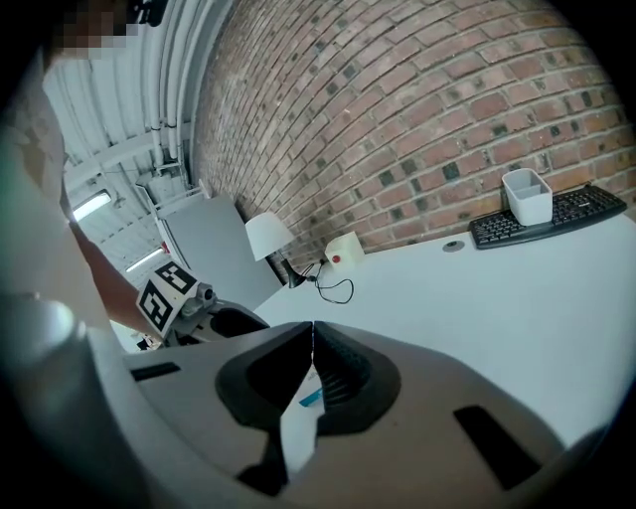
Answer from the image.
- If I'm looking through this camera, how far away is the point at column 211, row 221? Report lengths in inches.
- 36.9 in.
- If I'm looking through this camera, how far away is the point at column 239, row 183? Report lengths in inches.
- 39.0 in.
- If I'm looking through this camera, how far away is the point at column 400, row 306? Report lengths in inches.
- 10.4 in.
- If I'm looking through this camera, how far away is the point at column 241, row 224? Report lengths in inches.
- 42.6 in.
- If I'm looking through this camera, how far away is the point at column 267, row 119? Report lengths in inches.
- 22.2 in.
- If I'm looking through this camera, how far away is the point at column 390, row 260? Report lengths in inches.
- 17.7 in.
